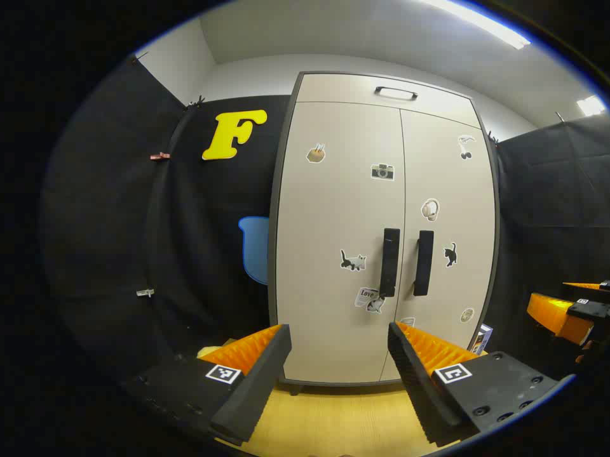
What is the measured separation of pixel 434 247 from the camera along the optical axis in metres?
0.348

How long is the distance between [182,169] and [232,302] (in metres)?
0.716

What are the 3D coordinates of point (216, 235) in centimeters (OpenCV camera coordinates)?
(-37.0, 3.0, 79.4)

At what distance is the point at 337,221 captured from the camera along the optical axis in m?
0.380

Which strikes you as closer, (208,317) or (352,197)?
(352,197)

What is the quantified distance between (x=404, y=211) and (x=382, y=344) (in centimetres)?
34.1

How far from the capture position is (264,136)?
0.787 m

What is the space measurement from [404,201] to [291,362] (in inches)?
19.30

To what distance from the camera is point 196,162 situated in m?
0.797

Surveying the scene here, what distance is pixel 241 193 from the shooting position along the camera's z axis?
2.579ft

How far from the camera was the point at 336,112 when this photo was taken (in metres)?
0.389

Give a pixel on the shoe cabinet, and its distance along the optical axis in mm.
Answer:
[340, 254], 379 mm

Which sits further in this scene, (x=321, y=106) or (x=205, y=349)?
(x=205, y=349)

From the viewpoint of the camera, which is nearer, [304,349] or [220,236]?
[304,349]

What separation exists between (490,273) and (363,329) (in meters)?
0.338

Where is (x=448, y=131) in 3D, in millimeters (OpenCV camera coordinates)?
(333, -274, 346)

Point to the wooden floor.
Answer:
(340, 419)

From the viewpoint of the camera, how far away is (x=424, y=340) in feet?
0.313

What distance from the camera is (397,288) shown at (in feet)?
1.179

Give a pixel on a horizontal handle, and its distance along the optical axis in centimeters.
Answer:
(396, 93), 37.0 centimeters
